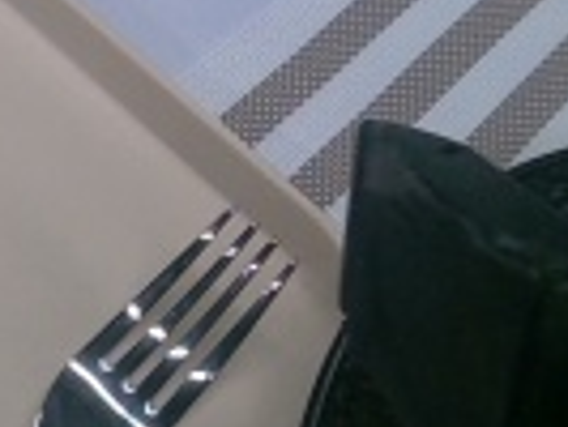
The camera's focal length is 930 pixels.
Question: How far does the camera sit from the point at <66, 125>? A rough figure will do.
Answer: 0.22 metres

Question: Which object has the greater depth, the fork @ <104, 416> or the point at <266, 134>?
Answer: the point at <266, 134>

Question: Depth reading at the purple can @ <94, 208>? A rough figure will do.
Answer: no purple can visible

